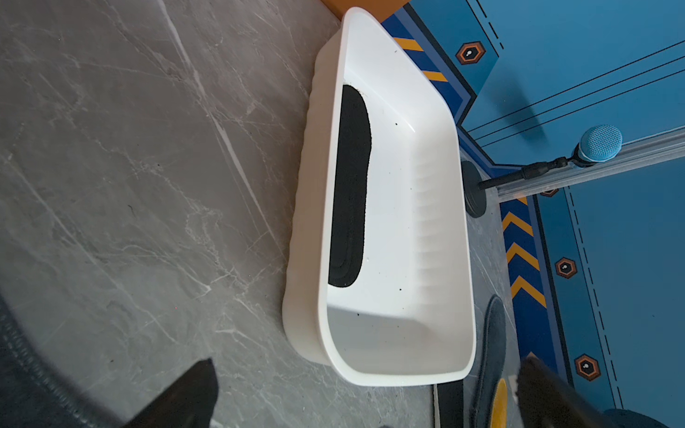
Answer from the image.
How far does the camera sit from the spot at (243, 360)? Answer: 24.4 centimetres.
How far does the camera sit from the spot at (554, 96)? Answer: 54.4 centimetres.
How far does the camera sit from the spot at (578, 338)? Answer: 64.0 centimetres.
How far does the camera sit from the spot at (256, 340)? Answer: 25.4 centimetres.
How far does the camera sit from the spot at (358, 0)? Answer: 42.4 centimetres.
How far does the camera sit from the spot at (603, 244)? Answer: 65.3 centimetres.
